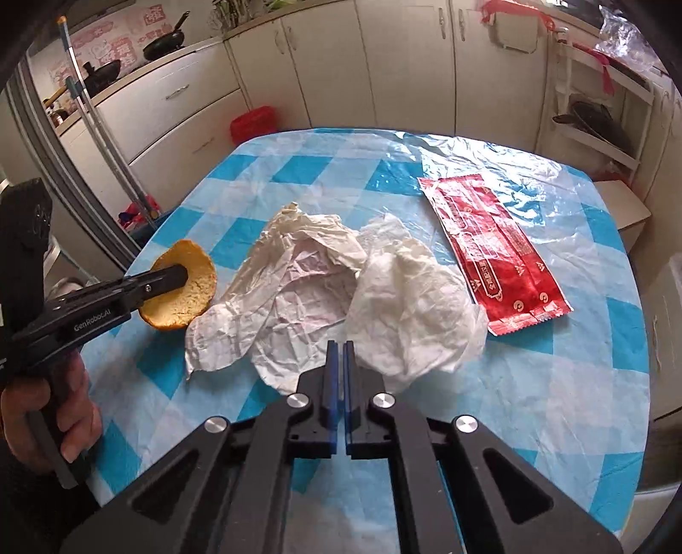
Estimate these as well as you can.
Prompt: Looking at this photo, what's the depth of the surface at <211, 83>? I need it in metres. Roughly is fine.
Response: 0.92 m

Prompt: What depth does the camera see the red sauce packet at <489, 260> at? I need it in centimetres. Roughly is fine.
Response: 15 cm

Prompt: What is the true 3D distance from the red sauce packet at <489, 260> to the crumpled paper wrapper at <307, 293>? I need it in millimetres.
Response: 122 mm

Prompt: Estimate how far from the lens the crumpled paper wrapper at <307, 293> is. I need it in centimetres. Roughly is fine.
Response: 16 cm

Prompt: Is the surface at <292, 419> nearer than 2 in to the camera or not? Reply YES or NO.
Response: NO

